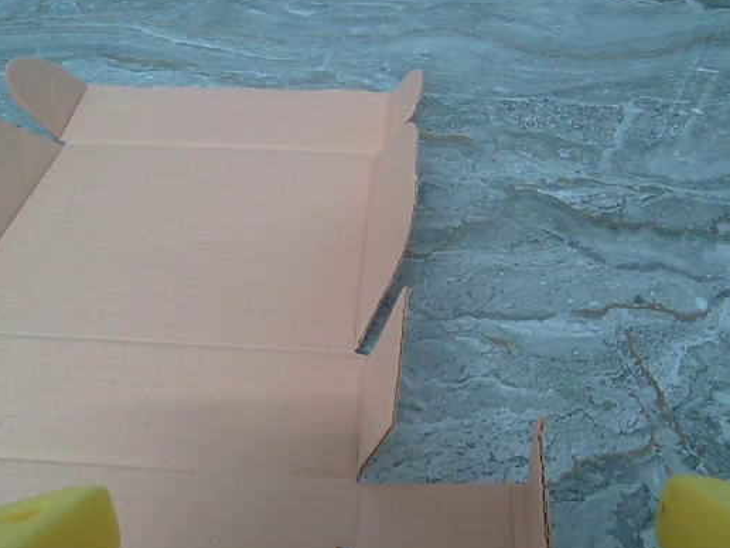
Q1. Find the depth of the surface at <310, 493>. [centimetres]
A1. 15.0 cm

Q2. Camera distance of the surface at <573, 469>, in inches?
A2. 6.0 in

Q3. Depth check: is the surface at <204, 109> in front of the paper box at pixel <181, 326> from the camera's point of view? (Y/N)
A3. N

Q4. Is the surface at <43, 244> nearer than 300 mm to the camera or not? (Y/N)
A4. Y

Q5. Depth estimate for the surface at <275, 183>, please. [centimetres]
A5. 23.2 cm

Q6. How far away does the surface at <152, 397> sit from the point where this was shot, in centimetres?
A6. 17.0 cm

